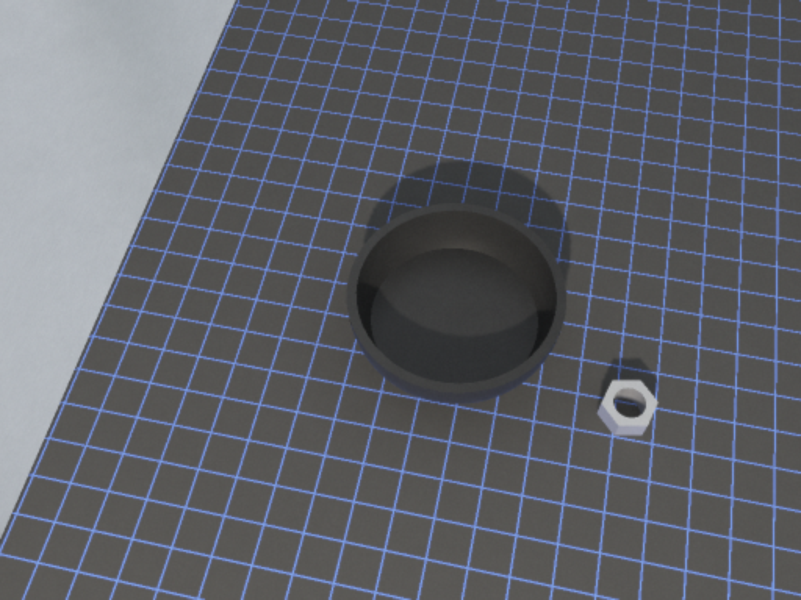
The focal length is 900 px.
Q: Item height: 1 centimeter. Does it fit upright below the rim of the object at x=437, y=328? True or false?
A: true
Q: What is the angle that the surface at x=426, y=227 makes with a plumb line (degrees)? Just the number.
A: 8
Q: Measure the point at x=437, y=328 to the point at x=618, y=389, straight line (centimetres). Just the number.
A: 8
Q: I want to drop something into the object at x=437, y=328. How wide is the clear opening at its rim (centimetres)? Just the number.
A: 8
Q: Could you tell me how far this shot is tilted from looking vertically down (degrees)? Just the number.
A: 30
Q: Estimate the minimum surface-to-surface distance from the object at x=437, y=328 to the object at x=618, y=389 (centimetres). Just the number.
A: 3
